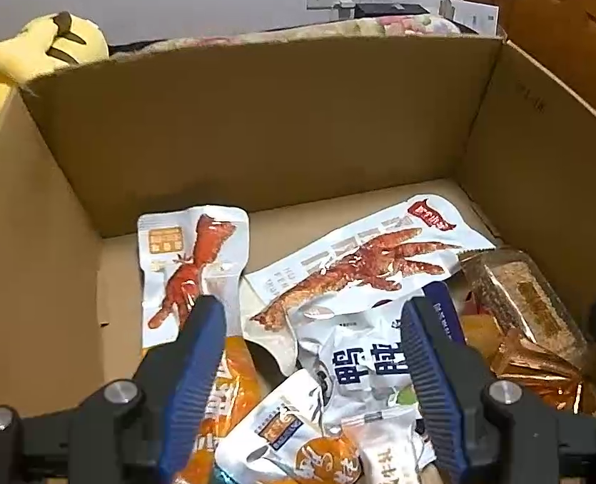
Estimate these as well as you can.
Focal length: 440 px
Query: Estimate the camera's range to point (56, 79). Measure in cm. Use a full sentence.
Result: The distance between the lens and point (56, 79) is 19.4 centimeters.
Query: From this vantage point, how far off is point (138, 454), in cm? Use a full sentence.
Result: Point (138, 454) is at a depth of 6.8 centimeters.
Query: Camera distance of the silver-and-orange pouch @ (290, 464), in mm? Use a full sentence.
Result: Looking through the camera, the silver-and-orange pouch @ (290, 464) is about 182 millimeters away.
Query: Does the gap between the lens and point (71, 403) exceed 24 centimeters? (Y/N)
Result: N
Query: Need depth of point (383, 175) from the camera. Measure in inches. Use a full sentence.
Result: The z-distance from the camera to point (383, 175) is 12.5 inches.
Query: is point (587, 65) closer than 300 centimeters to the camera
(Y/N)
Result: Y
